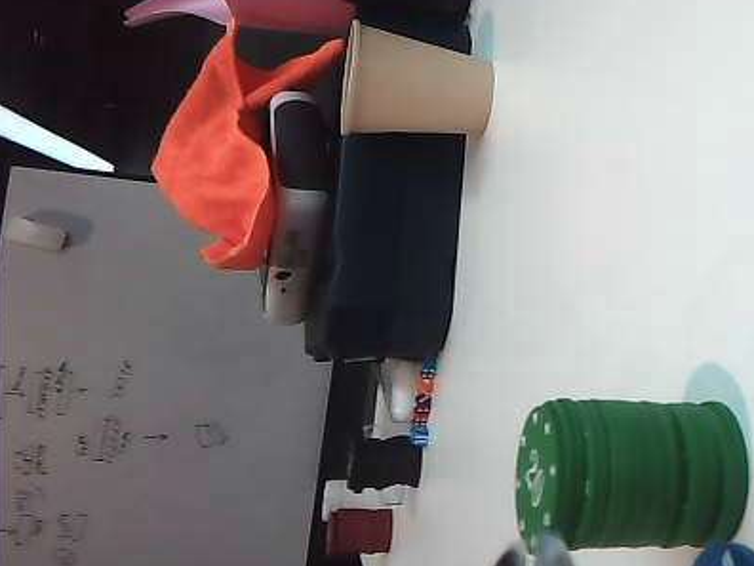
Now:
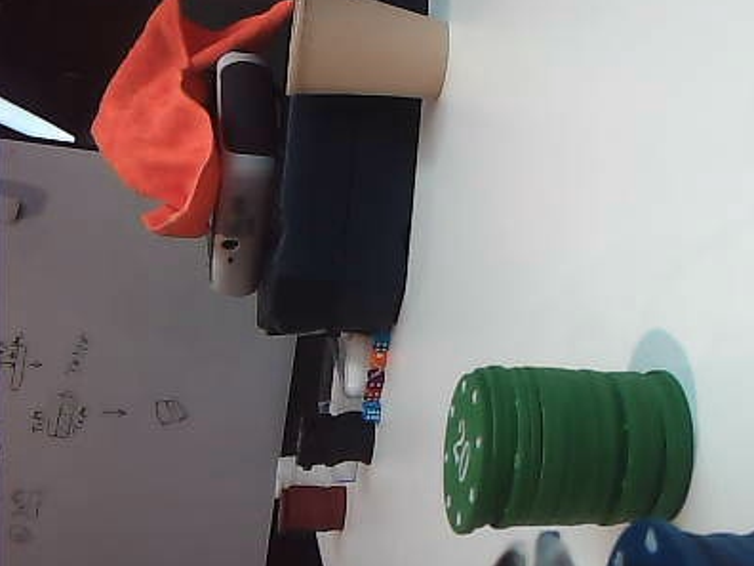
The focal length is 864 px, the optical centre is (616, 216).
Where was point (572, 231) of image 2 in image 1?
[622, 268]
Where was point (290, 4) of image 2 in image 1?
[340, 46]
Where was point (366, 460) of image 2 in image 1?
[414, 483]
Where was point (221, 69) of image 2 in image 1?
[275, 108]
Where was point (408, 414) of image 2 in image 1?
[456, 439]
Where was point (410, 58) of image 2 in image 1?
[457, 97]
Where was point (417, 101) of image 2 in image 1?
[462, 137]
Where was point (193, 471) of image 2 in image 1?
[232, 494]
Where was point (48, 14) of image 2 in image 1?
[93, 48]
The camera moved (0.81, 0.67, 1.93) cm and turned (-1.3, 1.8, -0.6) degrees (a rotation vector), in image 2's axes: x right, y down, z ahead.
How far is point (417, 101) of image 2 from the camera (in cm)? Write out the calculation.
Match in image 1: (462, 137)
Lens distortion: small
With the camera's turn undone = (462, 137) rotated by (1.3, -1.8, 0.6) degrees = (434, 115)
Disparity in x = 434 − 417 = 17 px
Pixels from centre = 434 − 616 = -182 px
Depth = (focal length × move right − pixels from centre × move ahead) ÷ disparity = (864 × 0.81 − (-182) × 1.93) ÷ 17 = (699.84 − (-351.26)) ÷ 17 = 1051.1 ÷ 17 = 61.8 cm
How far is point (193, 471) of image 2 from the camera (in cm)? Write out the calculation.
Match in image 1: (232, 494)
Lens distortion: small
With the camera's turn undone = (232, 494) rotated by (1.3, -1.8, 0.6) degrees = (199, 472)
Disparity in x = 199 − 193 = 6 px, too small to triangulate
Depth by eye ≈ 216.4 cm
